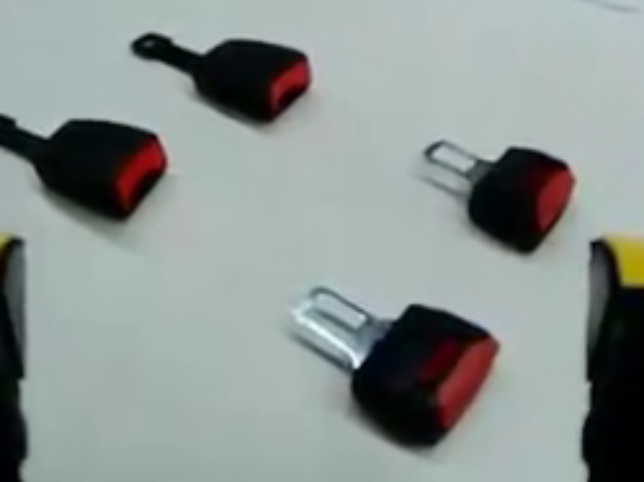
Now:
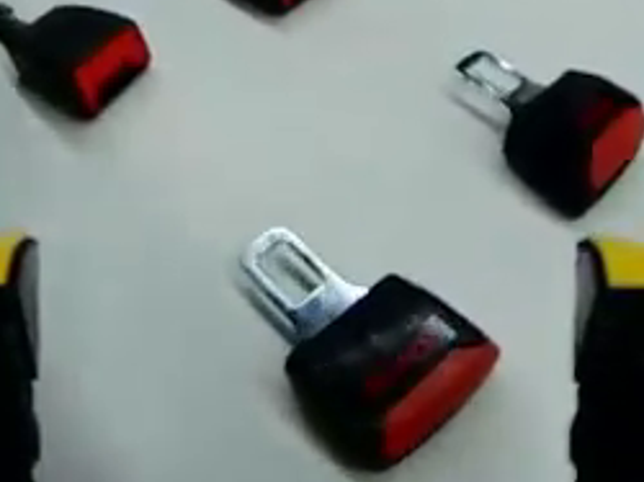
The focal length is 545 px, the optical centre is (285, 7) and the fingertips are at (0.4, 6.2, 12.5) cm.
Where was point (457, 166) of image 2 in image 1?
[431, 226]
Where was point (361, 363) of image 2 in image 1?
[409, 366]
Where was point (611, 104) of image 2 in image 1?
[546, 169]
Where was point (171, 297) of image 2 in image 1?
[235, 351]
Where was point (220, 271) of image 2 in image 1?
[271, 327]
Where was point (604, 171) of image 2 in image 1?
[546, 218]
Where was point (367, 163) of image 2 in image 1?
[366, 232]
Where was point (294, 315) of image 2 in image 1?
[344, 349]
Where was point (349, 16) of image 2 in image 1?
[323, 118]
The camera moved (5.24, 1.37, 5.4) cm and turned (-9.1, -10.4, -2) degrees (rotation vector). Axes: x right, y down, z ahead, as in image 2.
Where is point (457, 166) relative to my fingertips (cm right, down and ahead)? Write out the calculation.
In image 1: (431, 226)
Lens distortion: too large to triangulate
Depth by eye ≈ 20.2 cm
Right of the camera ≈ 6.8 cm
Down from the camera ≈ 6.3 cm
From the fingertips = (right, down, depth) - fingertips = (6.8, 6.3, 20.2) - (0.4, 6.2, 12.5) = (6.4, 0.1, 7.7) cm
Between the fingers? no
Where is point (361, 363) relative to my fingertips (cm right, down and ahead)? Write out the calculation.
In image 1: (409, 366)
Lens distortion: too large to triangulate
Depth by eye ≈ 12.0 cm
Right of the camera ≈ 2.0 cm
Down from the camera ≈ 9.4 cm
From the fingertips = (right, down, depth) - fingertips = (2.0, 9.4, 12.0) - (0.4, 6.2, 12.5) = (1.6, 3.2, -0.5) cm
Between the fingers? no
